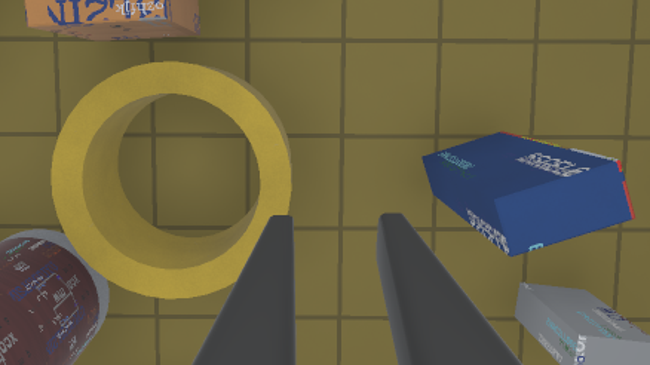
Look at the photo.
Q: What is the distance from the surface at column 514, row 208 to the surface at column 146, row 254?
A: Approx. 157 mm.
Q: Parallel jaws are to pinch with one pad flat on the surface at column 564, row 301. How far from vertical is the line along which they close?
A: Approx. 90°.
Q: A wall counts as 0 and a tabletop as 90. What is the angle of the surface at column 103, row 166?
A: Approx. 0°.
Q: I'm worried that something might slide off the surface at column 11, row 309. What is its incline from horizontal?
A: Approx. 90°.
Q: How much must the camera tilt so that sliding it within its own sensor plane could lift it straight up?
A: Approx. 79°.
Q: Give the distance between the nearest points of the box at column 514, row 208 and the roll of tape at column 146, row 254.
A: Approx. 66 mm.
